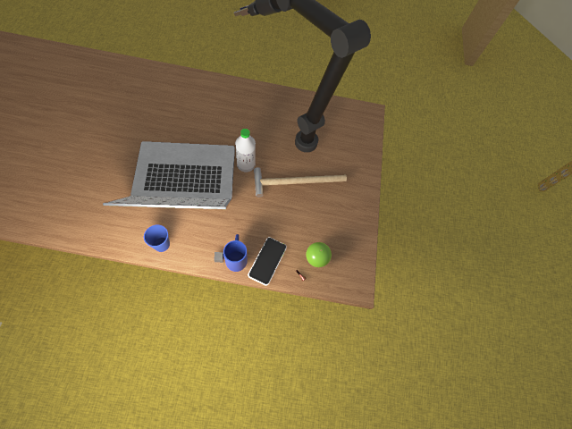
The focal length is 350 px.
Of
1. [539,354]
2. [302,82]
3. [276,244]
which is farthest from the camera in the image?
[302,82]

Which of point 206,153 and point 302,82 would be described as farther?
point 302,82

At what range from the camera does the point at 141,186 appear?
4.027ft

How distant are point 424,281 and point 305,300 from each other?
641 millimetres

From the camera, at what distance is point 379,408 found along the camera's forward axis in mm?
1557

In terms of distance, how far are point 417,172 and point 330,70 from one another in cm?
133.1

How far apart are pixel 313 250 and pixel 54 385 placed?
1.289 meters

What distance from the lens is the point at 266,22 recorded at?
2558 mm

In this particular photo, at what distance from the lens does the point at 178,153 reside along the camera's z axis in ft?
4.258

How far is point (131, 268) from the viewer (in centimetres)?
172.0

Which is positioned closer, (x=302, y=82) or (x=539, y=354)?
(x=539, y=354)

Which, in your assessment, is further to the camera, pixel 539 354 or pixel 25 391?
pixel 539 354

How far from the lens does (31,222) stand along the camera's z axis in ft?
3.775

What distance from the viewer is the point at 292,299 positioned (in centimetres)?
172.6

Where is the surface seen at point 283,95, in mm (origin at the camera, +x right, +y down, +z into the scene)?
(-9, -506, 1479)

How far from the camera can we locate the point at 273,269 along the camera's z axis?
45.18 inches

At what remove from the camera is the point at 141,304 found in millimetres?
1653

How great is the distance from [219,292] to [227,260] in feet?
2.339

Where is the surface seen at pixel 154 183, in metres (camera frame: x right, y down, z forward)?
(-0.467, -0.109, 1.235)

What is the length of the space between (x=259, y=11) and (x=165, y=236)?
81.8cm

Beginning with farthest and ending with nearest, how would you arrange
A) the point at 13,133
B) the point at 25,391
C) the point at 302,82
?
the point at 302,82 → the point at 25,391 → the point at 13,133

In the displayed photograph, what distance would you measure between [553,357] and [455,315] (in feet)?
1.658

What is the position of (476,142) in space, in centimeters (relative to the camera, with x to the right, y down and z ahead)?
(123.5, -46.6, 225.6)
